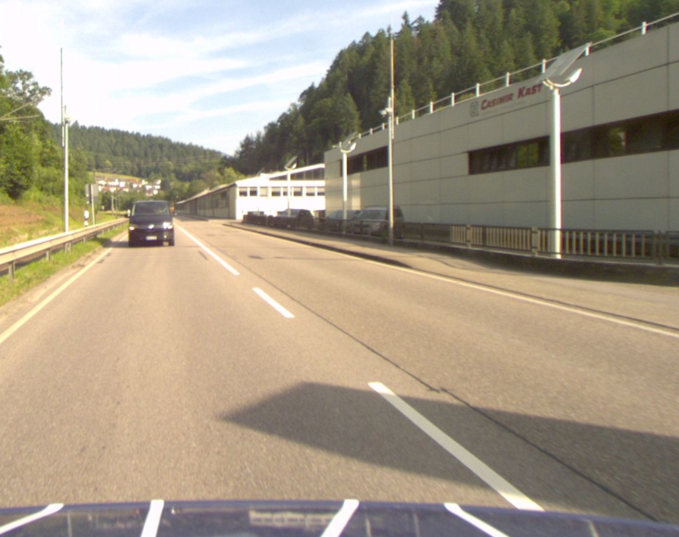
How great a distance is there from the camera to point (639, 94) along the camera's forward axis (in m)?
22.2

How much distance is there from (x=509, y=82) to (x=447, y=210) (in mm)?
7734

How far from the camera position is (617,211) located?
77.0ft

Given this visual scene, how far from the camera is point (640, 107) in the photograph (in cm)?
2220

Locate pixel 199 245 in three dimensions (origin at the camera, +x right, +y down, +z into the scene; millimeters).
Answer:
(-6010, -935, 23889)

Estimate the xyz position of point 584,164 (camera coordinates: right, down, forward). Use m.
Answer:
(8.39, -3.97, 24.85)

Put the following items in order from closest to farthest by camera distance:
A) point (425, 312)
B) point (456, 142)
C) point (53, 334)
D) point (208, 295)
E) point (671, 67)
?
point (53, 334), point (425, 312), point (208, 295), point (671, 67), point (456, 142)

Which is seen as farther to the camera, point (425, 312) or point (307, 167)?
point (307, 167)

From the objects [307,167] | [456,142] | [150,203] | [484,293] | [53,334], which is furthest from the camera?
[307,167]

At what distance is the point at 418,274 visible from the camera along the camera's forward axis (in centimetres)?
1403

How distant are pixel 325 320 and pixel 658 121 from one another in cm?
1773

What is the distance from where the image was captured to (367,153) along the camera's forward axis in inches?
1836

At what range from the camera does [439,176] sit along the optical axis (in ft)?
117

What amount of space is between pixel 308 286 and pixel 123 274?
4919mm

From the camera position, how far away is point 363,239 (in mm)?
23351

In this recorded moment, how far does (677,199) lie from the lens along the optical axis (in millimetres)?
21257

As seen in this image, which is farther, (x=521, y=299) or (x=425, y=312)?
(x=521, y=299)

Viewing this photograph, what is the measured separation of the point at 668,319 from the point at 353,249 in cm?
1144

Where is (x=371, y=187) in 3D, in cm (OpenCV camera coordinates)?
(176, -607, 4501)

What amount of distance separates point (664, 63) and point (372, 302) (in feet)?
52.2

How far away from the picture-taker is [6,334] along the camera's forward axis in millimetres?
7035

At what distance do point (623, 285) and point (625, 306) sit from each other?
205 centimetres

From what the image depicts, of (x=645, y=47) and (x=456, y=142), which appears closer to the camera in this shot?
(x=645, y=47)
